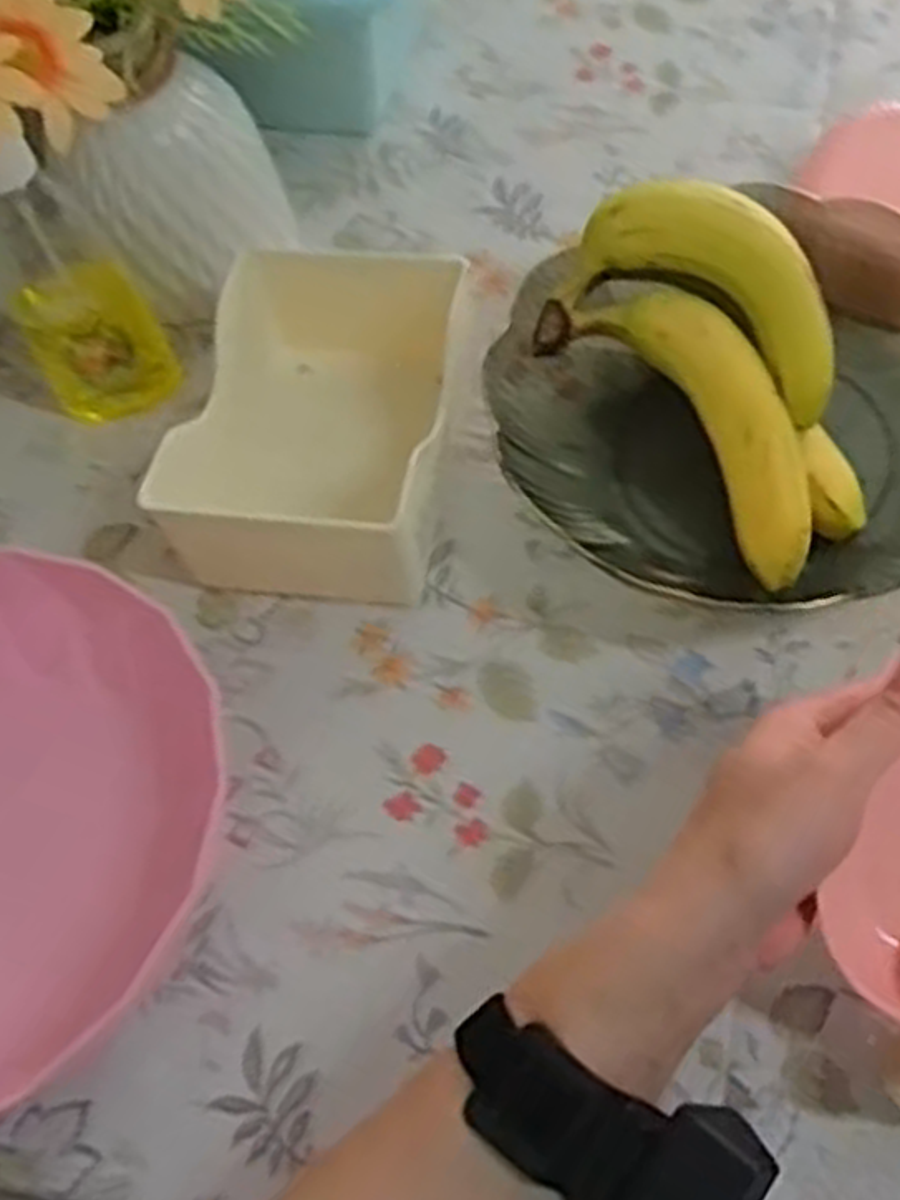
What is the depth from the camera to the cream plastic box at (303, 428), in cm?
59.2
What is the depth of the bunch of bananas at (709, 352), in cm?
56.0
